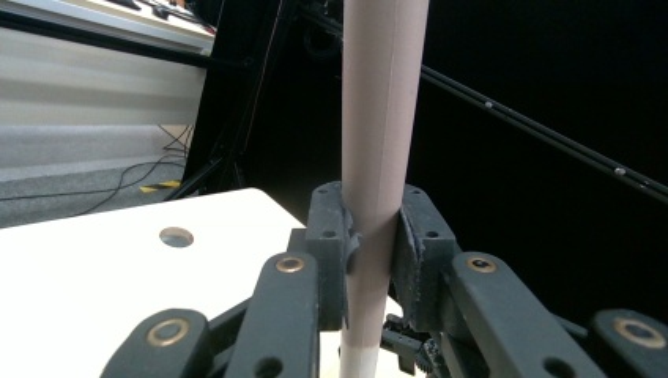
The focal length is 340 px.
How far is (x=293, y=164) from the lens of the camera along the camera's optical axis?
150.8 cm

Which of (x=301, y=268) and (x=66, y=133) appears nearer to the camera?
(x=301, y=268)

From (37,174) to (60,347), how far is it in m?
1.393

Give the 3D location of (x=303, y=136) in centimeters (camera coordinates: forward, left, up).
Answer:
(145.8, 13.2, 22.6)

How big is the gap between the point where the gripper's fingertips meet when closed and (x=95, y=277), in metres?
0.417

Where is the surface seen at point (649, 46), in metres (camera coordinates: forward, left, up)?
(0.884, -0.820, 0.371)

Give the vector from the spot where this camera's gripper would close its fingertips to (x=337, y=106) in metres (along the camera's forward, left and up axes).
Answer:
(1.241, -0.005, 0.336)

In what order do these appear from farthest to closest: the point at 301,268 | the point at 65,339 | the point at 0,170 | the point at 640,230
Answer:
the point at 0,170
the point at 640,230
the point at 65,339
the point at 301,268

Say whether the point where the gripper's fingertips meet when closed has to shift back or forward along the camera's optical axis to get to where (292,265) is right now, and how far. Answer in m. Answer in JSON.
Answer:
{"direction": "back", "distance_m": 0.042}

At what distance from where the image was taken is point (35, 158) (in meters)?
1.393

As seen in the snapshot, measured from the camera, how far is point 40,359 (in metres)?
0.308

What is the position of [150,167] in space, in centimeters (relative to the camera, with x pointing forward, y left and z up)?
(172.6, 93.2, 11.0)

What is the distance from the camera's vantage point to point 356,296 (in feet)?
0.337

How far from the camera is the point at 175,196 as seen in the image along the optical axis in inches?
56.07

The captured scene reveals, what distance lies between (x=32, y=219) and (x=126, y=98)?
1.902 feet

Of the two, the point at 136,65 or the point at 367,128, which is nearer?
the point at 367,128

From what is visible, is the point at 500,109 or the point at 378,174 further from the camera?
the point at 500,109

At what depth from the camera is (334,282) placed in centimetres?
7.8

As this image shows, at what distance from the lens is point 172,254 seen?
1.573 feet

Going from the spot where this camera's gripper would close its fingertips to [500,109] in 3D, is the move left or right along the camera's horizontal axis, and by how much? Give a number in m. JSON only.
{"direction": "right", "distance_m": 0.512}

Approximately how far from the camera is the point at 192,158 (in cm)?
144.4

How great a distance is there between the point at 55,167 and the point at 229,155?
713mm

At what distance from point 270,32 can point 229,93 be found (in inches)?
11.44

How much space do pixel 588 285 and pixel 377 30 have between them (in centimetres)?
130.4

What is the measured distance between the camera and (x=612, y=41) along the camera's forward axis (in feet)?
3.004

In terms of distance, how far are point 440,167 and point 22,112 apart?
1466 mm

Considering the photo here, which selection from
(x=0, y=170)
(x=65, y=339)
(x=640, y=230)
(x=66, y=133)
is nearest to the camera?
(x=65, y=339)
